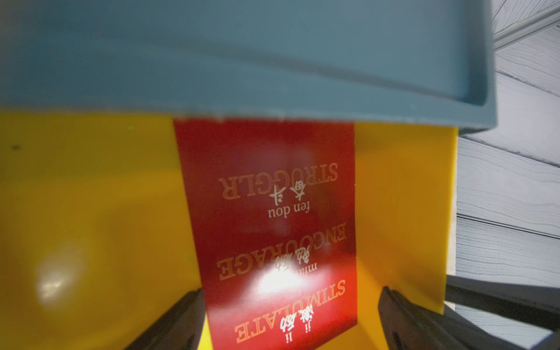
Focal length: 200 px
So how far away from us is pixel (479, 163) in this picture, in m?
Close to 0.528 meters.

What is the true 3D distance from pixel (446, 195) to pixel (212, 273), in m?
Straight line: 0.098 meters.

So how far away from us is pixel (422, 282) in this picture, in m?
Estimated at 0.083 meters.

